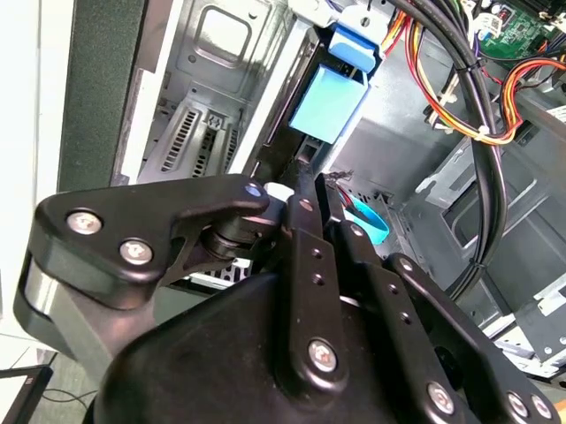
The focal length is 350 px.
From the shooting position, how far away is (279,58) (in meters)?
0.126

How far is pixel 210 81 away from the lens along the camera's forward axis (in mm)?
279

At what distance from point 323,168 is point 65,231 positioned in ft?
0.376

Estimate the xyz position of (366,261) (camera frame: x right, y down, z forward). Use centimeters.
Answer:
(2.6, 1.6, 10.6)

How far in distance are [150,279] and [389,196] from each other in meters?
0.313

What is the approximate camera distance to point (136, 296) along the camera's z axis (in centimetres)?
6.8

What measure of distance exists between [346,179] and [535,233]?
16.4 centimetres

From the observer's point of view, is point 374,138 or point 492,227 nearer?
point 492,227

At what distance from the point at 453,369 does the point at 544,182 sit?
18.1cm

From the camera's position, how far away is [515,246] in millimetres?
224

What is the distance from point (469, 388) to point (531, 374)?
0.215 meters

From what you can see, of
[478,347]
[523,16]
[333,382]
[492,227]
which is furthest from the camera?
[523,16]

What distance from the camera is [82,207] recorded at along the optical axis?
2.95 inches

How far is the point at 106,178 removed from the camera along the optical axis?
0.132 m

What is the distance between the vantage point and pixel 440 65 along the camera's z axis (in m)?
0.277

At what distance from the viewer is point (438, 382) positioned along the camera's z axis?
0.069 meters

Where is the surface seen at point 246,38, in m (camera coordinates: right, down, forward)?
(-0.026, -0.128, 0.260)

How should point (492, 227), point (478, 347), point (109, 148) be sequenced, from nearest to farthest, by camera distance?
point (478, 347) < point (109, 148) < point (492, 227)

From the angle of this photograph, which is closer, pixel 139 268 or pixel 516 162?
pixel 139 268

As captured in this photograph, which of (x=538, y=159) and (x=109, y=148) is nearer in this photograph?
(x=109, y=148)

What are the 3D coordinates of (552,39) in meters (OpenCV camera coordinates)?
(0.193, -0.122, 0.248)

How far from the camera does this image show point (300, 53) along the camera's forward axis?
12.6 centimetres
